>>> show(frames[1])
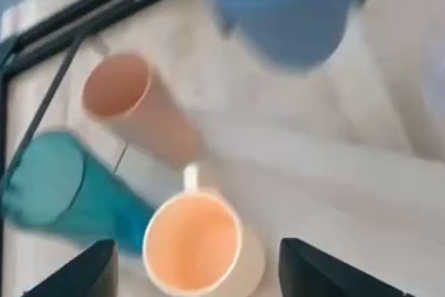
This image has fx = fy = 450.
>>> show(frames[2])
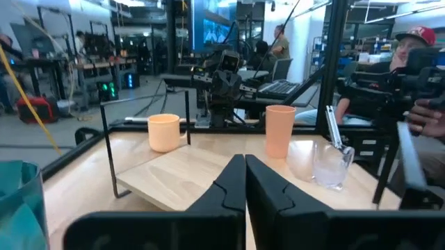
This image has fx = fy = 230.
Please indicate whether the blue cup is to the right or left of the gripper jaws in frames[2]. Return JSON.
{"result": "left"}
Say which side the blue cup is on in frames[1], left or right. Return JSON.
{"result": "right"}
